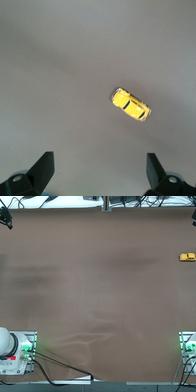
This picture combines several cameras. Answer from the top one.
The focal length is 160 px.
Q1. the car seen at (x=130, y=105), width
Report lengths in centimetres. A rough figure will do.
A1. Close to 5 cm.

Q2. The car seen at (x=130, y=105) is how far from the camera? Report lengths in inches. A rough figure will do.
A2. Estimated at 16 in.

